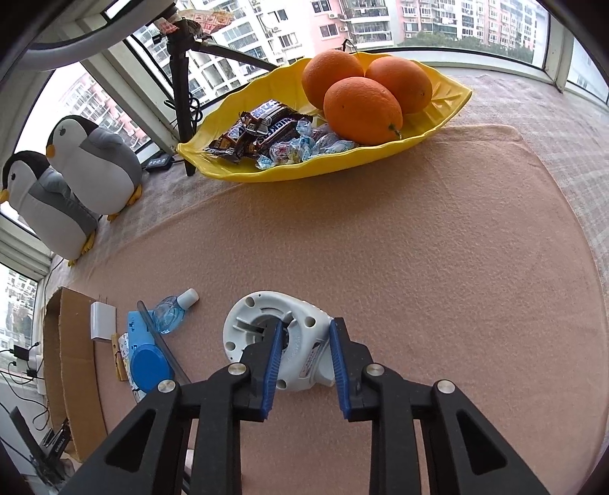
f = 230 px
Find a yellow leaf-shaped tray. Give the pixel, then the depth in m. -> column 438, row 126, 0.16 meters
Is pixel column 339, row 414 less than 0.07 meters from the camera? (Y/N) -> N.
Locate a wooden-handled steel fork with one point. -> Not in the image.
